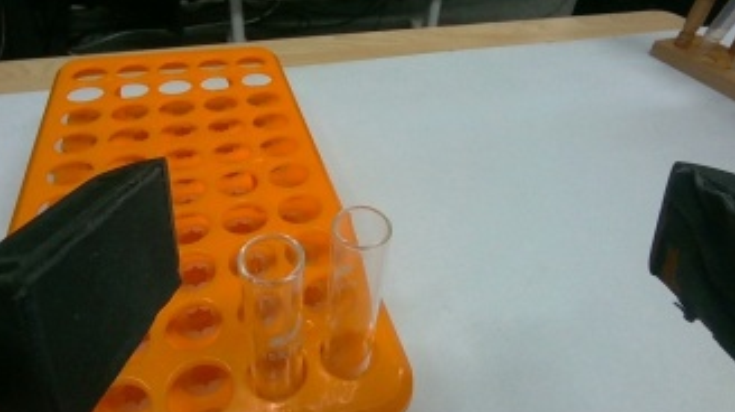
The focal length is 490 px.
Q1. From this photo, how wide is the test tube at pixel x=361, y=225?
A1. About 14 millimetres across.

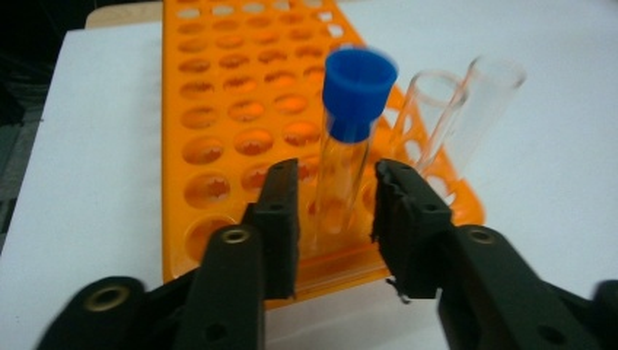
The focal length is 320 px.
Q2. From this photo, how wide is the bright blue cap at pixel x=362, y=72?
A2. About 14 millimetres across.

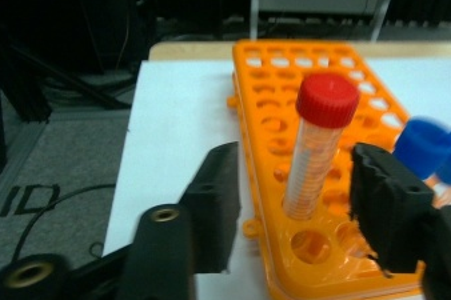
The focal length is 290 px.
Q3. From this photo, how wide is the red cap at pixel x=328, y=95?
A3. About 19 millimetres across.

